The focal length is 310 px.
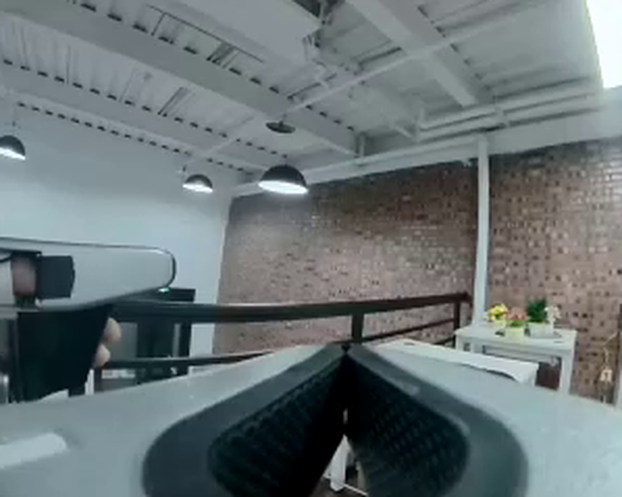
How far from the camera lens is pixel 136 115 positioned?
3.934 metres

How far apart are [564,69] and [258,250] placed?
5.354 metres

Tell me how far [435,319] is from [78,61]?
4.890 metres

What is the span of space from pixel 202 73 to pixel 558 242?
3.623 meters

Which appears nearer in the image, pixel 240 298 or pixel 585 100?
pixel 585 100

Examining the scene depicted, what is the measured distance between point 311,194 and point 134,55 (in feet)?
10.480

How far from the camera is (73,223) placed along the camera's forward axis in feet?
16.289

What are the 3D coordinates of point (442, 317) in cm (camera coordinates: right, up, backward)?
(133.4, -74.3, -308.4)

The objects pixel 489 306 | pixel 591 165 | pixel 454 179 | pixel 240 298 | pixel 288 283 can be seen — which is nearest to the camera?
pixel 591 165

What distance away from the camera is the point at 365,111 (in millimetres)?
3401

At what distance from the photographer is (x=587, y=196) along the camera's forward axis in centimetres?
202.9

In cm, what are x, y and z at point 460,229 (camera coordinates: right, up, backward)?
(152.7, 15.8, -297.8)

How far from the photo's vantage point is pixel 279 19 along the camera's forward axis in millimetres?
1644

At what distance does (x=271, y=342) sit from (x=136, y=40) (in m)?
4.647

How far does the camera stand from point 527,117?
2.167 m

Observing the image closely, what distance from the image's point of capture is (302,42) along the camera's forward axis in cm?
184.4

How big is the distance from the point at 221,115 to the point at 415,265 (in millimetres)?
3208

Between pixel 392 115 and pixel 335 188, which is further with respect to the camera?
pixel 335 188

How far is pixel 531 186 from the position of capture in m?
2.425

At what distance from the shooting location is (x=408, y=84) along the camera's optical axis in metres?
2.695

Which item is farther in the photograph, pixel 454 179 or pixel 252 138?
pixel 252 138

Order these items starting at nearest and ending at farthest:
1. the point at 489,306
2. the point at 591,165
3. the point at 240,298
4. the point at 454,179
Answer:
the point at 591,165
the point at 489,306
the point at 454,179
the point at 240,298

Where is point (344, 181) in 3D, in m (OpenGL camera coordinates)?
(0.469, 0.943, -4.356)
